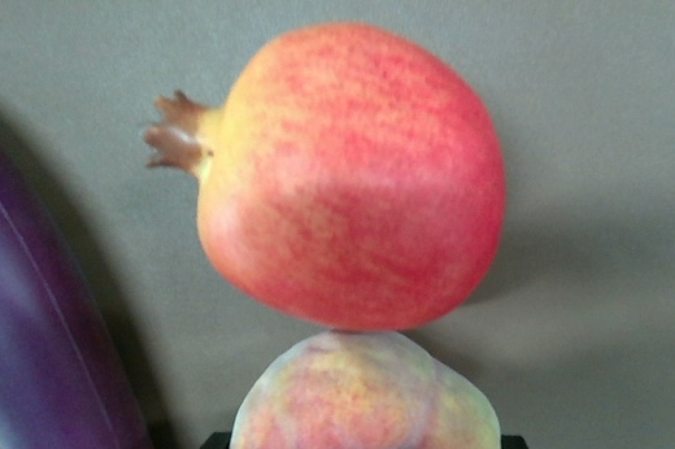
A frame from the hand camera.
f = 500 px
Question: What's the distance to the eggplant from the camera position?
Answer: It's roughly 15.5 centimeters from the lens.

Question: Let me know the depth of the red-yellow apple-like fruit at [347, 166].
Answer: Close to 9.9 centimeters.

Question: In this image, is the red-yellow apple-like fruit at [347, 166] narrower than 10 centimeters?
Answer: Yes

